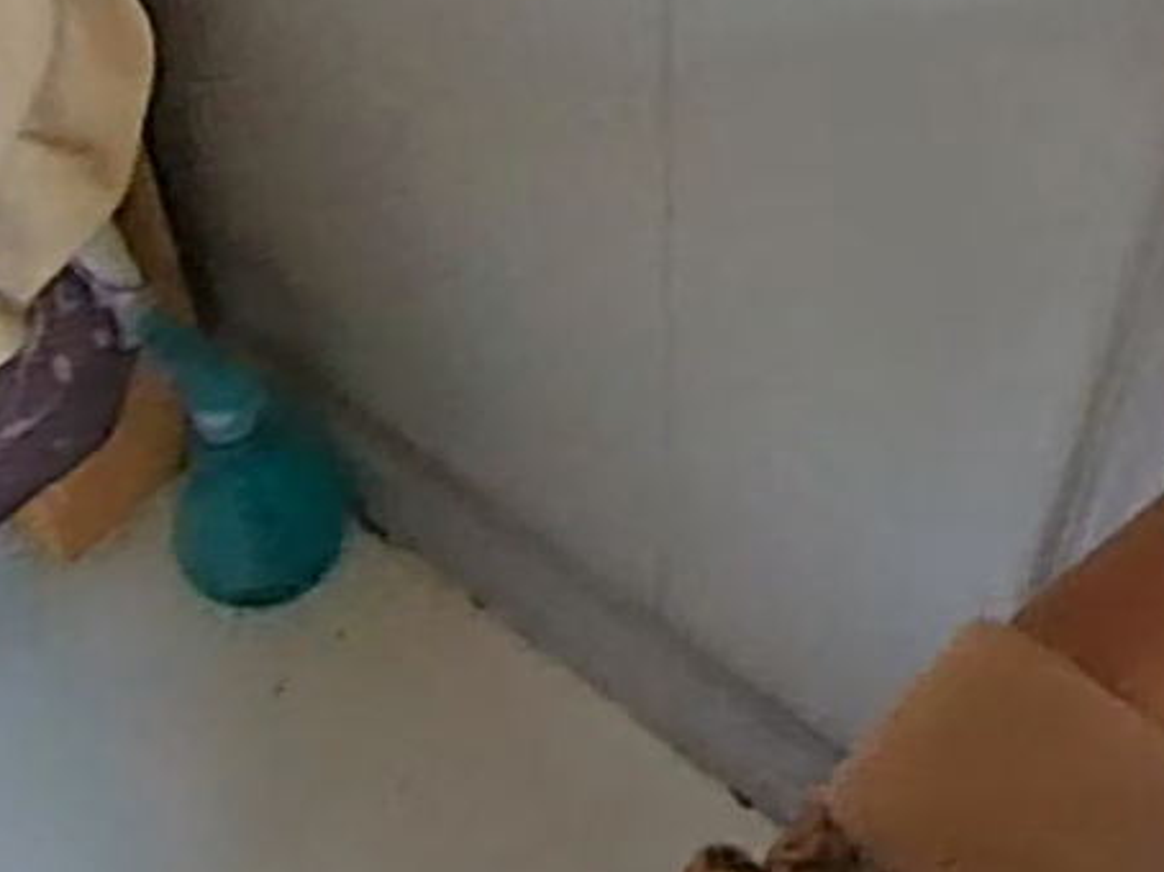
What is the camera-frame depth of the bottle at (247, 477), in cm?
101.8
